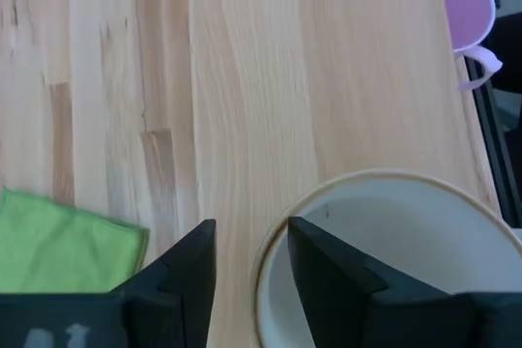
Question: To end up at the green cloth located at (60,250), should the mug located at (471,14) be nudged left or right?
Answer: left

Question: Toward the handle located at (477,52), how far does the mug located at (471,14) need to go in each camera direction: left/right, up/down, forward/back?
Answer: 0.2 inches to the right, then 1.4 inches down, then 0.0 inches forward

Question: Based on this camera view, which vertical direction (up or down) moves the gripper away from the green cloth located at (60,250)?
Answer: up

